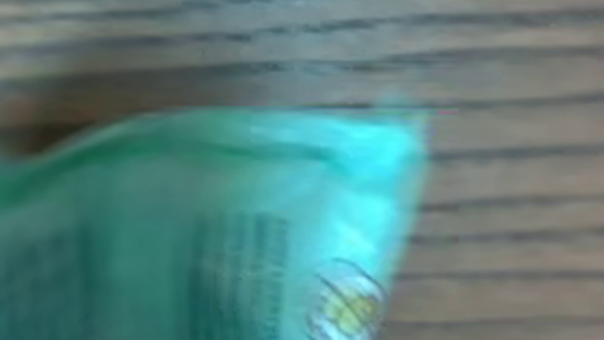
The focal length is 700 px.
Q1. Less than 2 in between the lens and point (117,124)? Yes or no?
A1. no

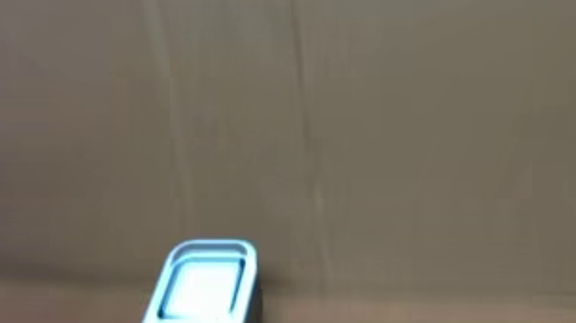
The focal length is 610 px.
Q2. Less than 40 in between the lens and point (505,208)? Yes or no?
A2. yes

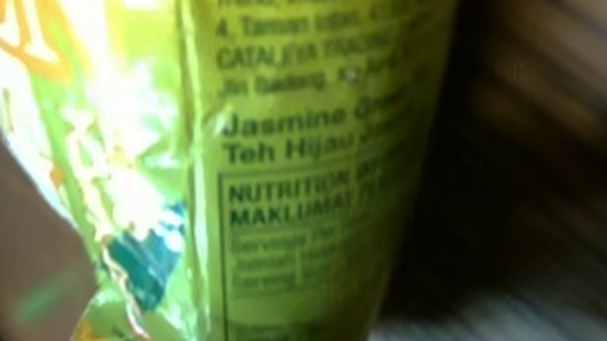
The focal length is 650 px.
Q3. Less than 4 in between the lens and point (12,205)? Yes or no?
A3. no

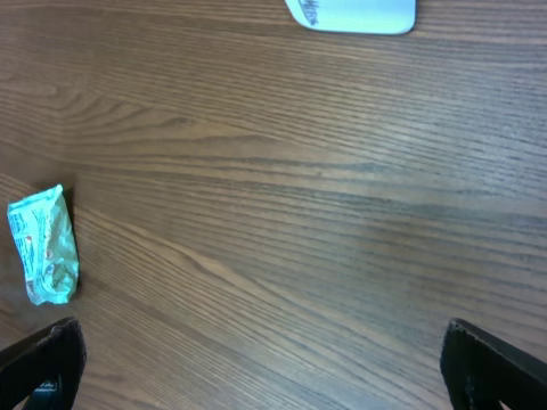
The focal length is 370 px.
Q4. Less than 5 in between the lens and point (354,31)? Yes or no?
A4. no

